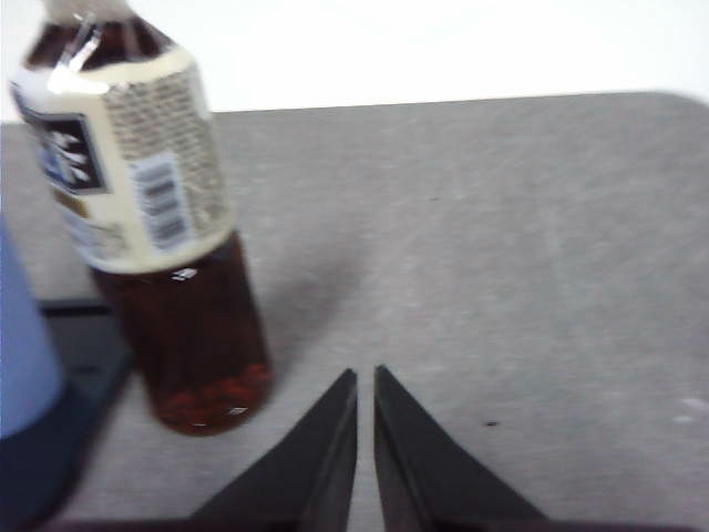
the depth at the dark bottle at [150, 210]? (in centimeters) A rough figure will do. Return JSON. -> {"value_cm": 19}
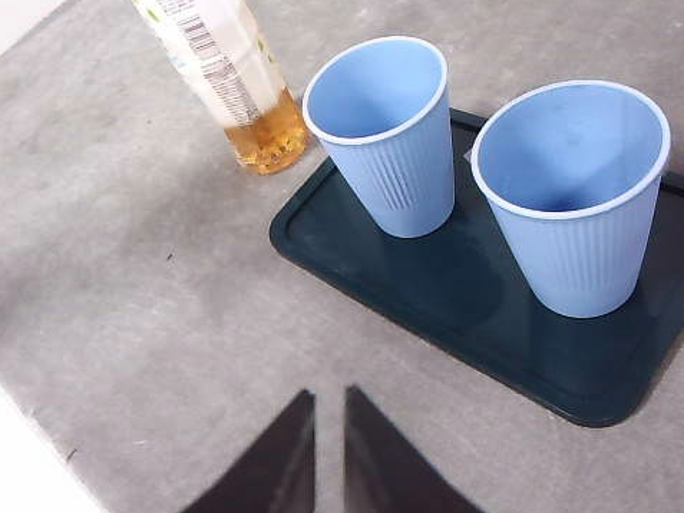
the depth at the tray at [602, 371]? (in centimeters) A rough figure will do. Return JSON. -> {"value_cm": 34}
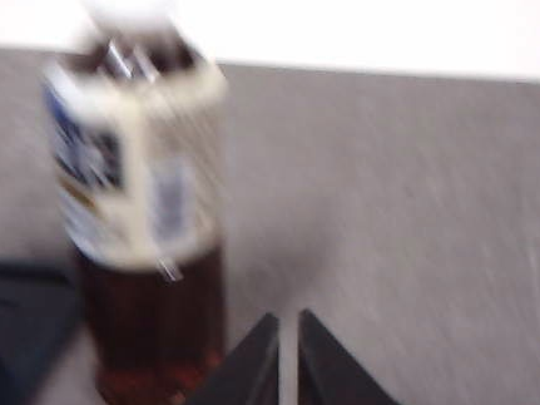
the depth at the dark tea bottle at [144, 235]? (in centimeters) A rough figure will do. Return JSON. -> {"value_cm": 21}
